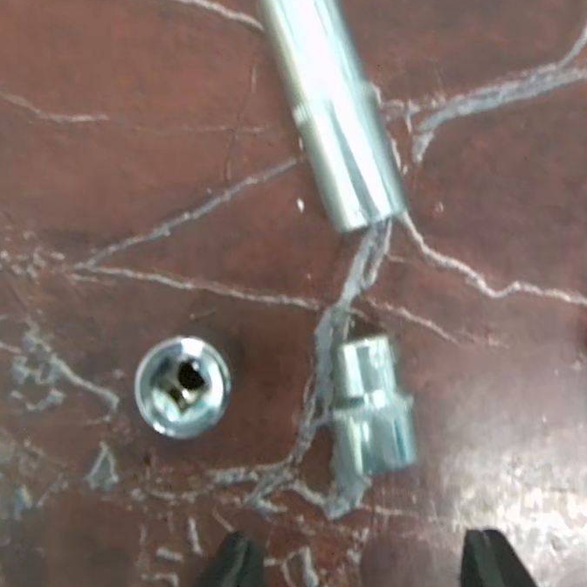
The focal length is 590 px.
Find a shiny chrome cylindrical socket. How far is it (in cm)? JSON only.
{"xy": [330, 95], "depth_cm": 11.3}
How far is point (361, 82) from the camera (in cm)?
11.6
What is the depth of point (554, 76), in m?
0.131
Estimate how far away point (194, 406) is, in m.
0.106
